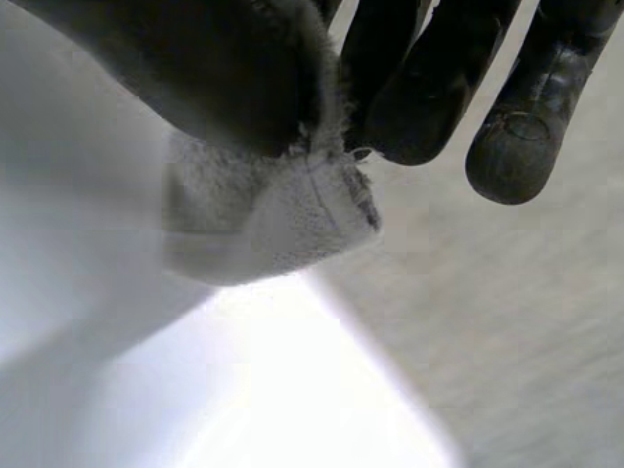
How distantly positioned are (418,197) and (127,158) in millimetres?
305

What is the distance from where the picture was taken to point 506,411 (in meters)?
0.637

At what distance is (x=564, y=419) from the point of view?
61.7cm

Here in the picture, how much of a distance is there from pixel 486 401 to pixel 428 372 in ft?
0.243

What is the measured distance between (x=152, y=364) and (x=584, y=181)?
444 mm

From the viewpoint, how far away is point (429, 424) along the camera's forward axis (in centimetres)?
66.5

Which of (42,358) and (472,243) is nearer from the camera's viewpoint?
(42,358)

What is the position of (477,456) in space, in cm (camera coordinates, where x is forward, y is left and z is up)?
(66.4, -19.9, -26.6)

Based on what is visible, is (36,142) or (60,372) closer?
(60,372)

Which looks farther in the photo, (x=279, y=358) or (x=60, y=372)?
(x=279, y=358)

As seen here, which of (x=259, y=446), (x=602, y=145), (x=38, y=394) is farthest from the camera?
(x=602, y=145)

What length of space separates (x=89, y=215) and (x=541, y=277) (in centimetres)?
45.1

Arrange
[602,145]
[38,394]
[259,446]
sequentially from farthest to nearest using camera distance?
[602,145]
[259,446]
[38,394]

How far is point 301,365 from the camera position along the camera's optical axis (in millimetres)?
524

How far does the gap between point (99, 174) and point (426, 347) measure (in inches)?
15.98

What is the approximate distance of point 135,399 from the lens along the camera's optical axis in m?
0.362

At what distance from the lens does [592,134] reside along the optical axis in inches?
21.01

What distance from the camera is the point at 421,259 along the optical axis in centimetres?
62.2

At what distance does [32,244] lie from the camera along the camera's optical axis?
378 millimetres

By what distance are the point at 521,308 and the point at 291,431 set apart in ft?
0.976

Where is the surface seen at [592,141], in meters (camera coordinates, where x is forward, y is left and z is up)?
(0.535, -0.283, 0.093)

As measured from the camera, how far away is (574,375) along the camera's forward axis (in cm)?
60.1

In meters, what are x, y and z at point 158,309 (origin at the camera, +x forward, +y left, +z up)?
(0.427, 0.117, -0.057)
